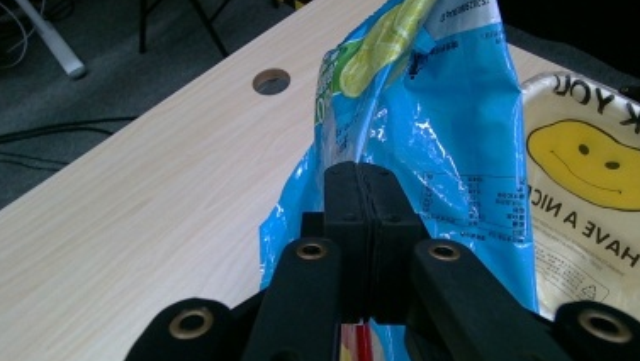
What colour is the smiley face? The smiley face is yellow.
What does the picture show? A black gripper is in front of a shiny snack-style packet on a light wooden table, with a smiley-face plastic bag to the right.
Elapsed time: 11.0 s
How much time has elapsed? The elapsed time is 11.0 s.
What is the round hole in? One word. Table
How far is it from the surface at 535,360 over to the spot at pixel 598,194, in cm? approx. 28.9 centimetres
